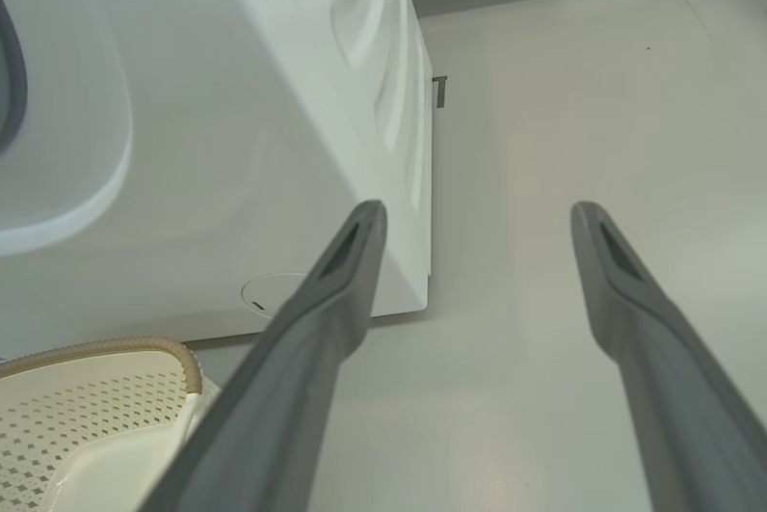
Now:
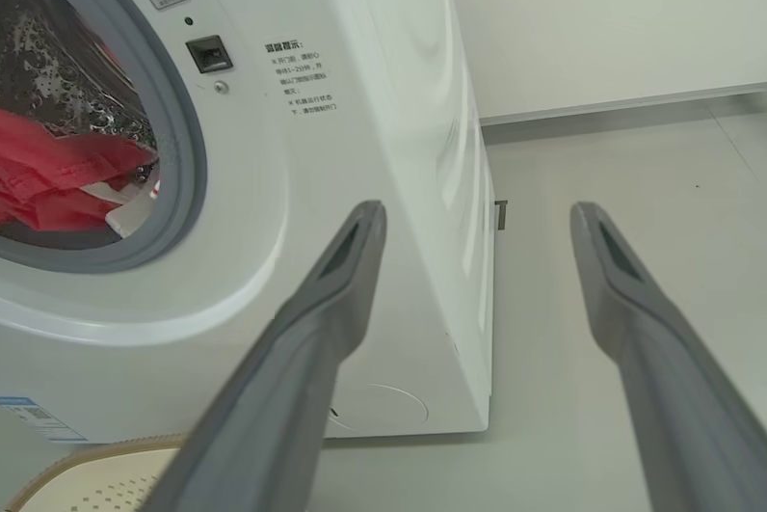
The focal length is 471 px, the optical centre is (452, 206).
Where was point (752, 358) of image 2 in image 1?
[695, 221]
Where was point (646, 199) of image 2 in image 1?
[594, 66]
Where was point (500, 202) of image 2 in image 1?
[438, 78]
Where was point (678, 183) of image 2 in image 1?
[629, 47]
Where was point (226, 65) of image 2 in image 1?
out of view
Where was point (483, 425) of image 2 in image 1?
[422, 305]
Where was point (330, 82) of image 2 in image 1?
out of view
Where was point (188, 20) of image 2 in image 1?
out of view
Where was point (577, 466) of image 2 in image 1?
[519, 339]
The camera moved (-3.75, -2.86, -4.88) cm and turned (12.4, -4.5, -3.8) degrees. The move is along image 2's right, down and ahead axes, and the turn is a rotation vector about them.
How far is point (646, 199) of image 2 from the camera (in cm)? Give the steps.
Match in image 1: (594, 66)
Lens distortion: small
Corrected for the turn = (594, 66) rotated by (-12.4, 4.5, 3.8) degrees = (635, 180)
Parallax in y = 180 - 199 = -19 px
Pixels from centre = 180 - 206 = -26 px
Depth = (focal length * move down - pixels from centre * move ahead) / parallax = (471 * (-2.86) - (-26) * (-4.88)) / (-19) = (-1347.06 - 126.88) / (-19) = -1473.94 / (-19) = 77.6 cm
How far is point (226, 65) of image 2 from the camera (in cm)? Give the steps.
Match in image 1: out of view, so can't triangulate
Depth: about 27.7 cm
